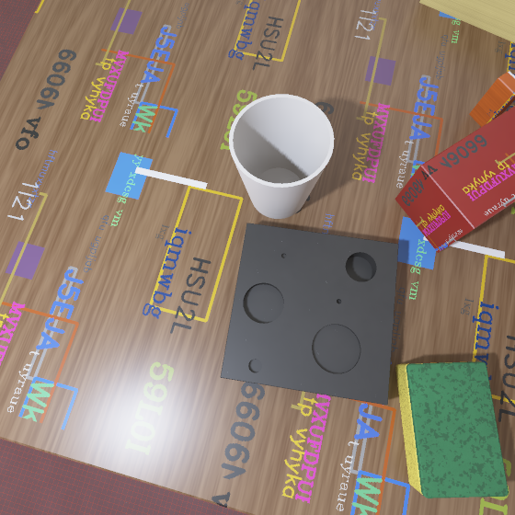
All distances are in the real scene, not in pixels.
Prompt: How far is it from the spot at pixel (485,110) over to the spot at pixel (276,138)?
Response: 22cm

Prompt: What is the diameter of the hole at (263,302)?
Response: 4cm

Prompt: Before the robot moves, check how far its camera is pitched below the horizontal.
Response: 75 degrees

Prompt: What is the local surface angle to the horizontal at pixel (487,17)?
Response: 90 degrees

